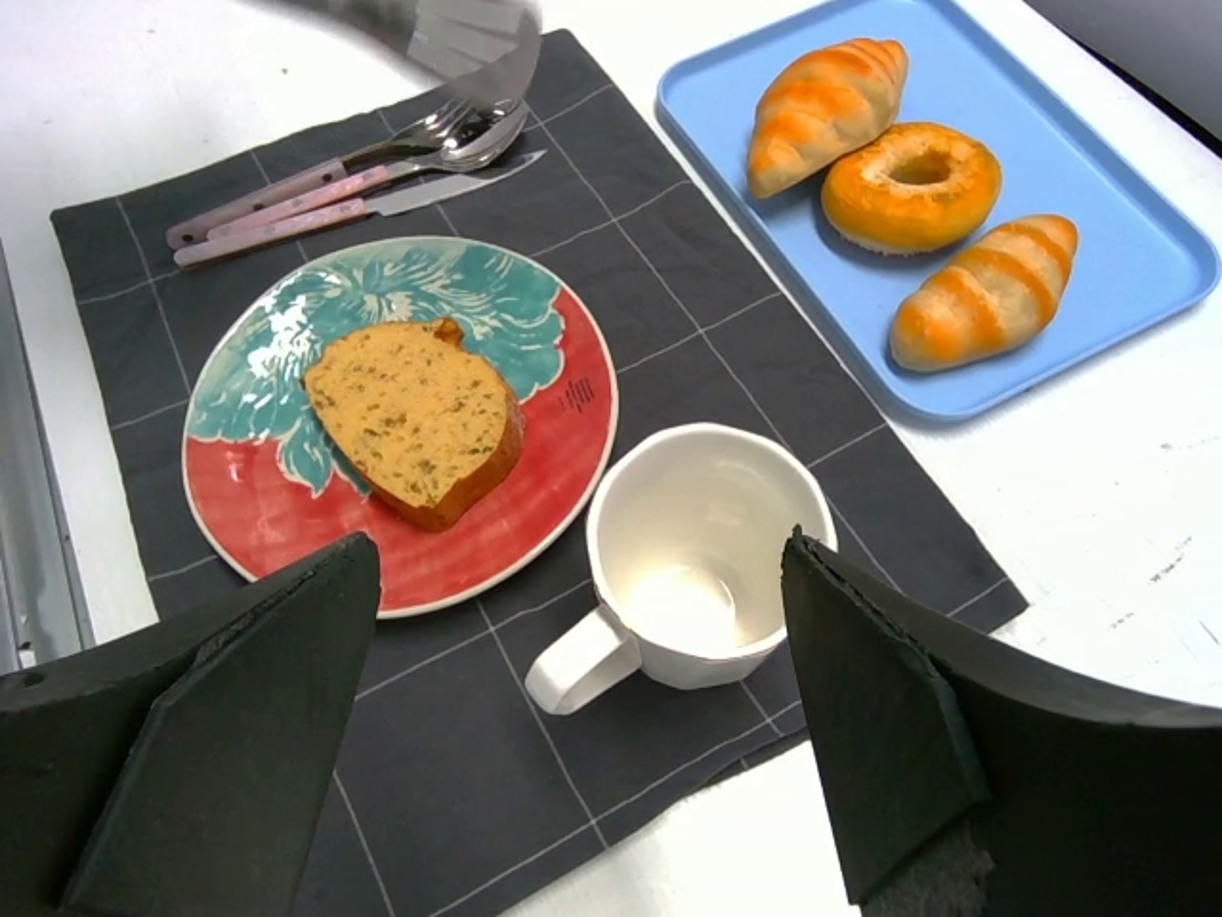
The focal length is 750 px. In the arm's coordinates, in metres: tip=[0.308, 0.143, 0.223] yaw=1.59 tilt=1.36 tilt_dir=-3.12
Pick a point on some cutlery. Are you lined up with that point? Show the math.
Cutlery: at (409, 199)
Spot straight below the gripper: (596, 678)
Gap right in the image ~ -0.123 m
Gap up in the image ~ 0.308 m
Image right, in the arm's axes = (cos(yaw), sin(yaw)) = (cos(1.59), sin(1.59)) = (-0.019, 1.000)
Image up, in the arm's axes = (-sin(yaw), cos(yaw)) = (-1.000, -0.019)
Move = gap right * image right + gap up * image up = -0.123 * (-0.019, 1.000) + 0.308 * (-1.000, -0.019) = (-0.306, -0.129) m
Target = tip + move = (0.308, 0.143) + (-0.306, -0.129) = (0.002, 0.014) m
Distance to move = sqrt((-0.306)**2 + (-0.129)**2) = 0.332 m
Lined up (within 0.02 m)? 0.332 >= 0.02, so no
